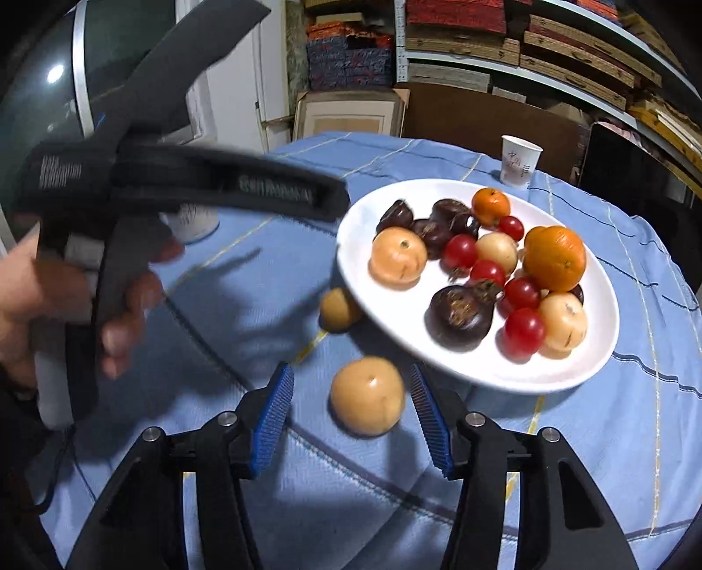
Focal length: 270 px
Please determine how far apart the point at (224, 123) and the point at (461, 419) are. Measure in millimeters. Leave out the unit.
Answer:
1486
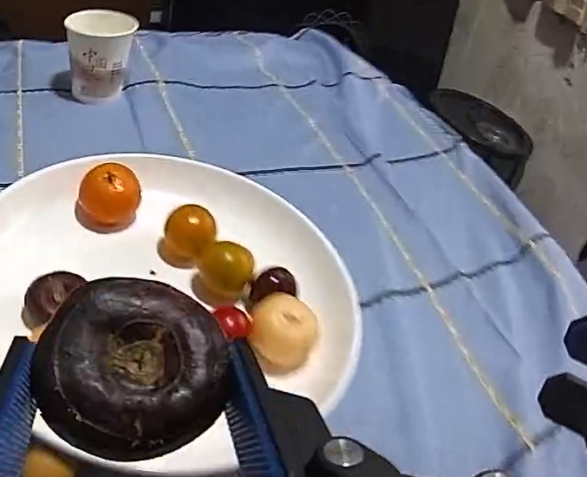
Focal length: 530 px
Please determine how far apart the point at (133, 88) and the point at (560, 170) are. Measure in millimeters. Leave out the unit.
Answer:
1444
